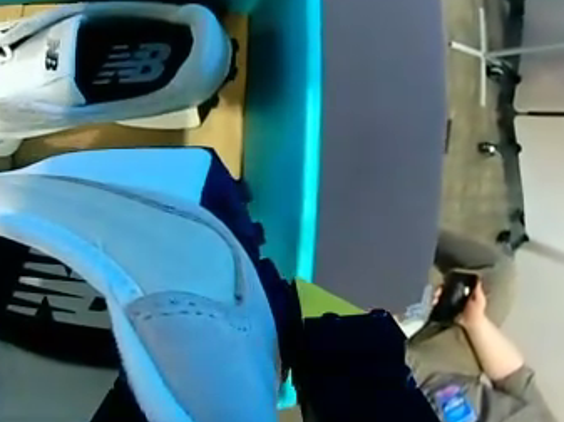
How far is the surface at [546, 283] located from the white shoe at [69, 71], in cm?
189.5
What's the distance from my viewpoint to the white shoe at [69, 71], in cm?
15.2
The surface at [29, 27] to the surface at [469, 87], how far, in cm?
158.8
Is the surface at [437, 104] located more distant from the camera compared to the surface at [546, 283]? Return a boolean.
False
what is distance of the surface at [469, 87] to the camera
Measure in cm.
133.0
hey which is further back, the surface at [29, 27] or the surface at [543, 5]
surface at [543, 5]
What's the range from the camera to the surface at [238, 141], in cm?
30.1
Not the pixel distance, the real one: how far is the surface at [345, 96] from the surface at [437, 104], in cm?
12.7
